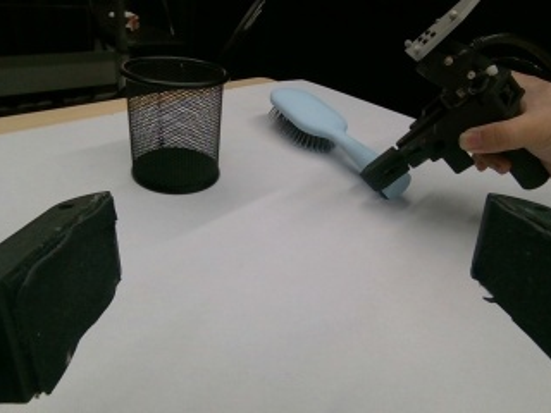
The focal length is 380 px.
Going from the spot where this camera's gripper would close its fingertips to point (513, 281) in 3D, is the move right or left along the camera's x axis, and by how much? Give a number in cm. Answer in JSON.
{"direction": "right", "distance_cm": 4.4}

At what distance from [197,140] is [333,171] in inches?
6.53

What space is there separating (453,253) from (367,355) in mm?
145

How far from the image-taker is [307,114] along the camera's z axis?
44.8cm

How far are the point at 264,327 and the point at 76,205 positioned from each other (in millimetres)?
168

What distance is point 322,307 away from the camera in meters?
0.247

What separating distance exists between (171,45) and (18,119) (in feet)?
5.432

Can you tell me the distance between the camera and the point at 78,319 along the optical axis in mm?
74

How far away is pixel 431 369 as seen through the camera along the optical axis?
8.59 inches

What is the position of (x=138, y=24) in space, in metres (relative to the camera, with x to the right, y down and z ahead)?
(-0.734, -0.974, 1.984)

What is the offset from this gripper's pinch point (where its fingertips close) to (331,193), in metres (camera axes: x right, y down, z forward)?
(0.047, -0.015, 0.263)

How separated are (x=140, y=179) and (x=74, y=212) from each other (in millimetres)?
272

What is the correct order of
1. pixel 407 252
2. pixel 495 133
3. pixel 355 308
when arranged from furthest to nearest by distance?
pixel 407 252
pixel 495 133
pixel 355 308

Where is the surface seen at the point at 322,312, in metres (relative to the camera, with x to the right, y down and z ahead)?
(0.031, 0.069, 0.243)

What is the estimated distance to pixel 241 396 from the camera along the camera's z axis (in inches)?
7.42

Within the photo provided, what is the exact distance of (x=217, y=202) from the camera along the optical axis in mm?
333

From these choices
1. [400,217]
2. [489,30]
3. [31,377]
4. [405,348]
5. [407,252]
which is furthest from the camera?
[489,30]

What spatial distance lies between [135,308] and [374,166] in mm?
237

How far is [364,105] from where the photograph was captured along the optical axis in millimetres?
638

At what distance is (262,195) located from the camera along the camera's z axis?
0.353 meters

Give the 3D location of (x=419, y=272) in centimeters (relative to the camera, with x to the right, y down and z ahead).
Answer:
(11.1, 5.1, 29.0)

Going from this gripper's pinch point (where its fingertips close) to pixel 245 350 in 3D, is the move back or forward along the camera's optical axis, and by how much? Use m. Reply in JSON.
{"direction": "forward", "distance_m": 0.100}

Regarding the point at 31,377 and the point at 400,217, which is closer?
the point at 31,377

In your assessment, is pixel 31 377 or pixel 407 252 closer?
pixel 31 377

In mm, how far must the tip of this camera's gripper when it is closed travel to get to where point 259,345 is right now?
131

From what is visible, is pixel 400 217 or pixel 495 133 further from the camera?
pixel 400 217

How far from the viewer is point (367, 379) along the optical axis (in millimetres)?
207
